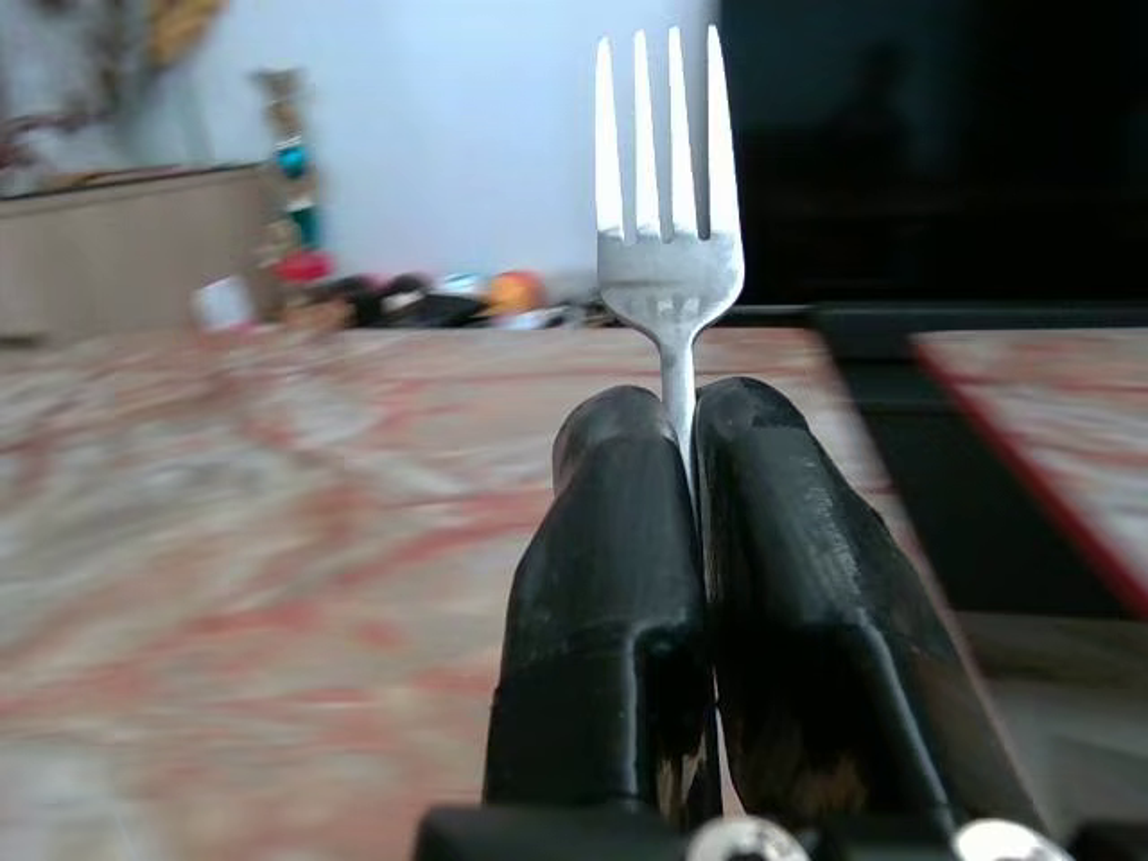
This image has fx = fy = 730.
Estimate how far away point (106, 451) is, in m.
0.581
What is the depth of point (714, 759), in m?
0.074
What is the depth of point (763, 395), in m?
0.093
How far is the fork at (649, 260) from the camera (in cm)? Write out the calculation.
True size ≈ 2.3 cm
Edge pixels: (597, 262), (743, 258)
Size in the image = √((743 − 597)² + (262 − 258)²) = 146 px
Depth = focal length × true size ÷ size in the image = 730 × 2.3 ÷ 146 = 11.5 cm
